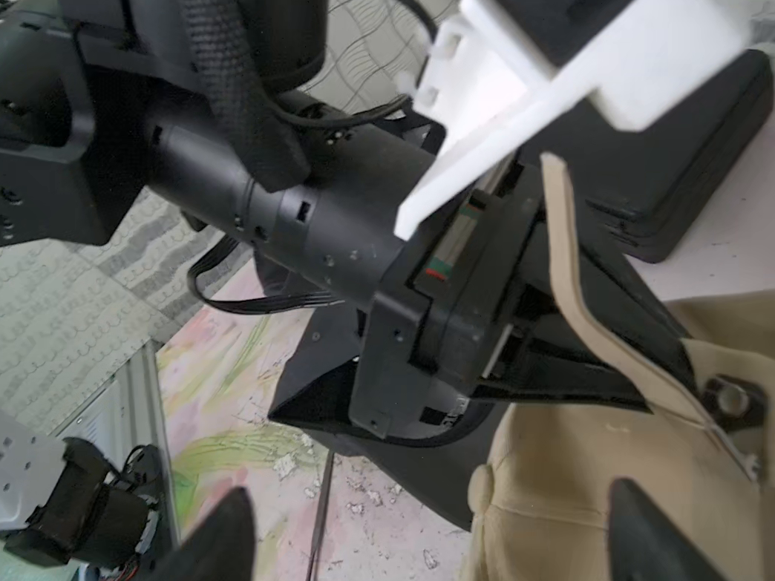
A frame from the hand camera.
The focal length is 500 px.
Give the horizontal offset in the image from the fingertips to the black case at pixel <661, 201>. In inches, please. Something like 7 inches right.
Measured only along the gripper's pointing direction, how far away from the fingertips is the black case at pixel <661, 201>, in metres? Something like 0.29 metres.
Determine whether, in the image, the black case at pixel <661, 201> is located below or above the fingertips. In the image, the black case at pixel <661, 201> is above the fingertips.
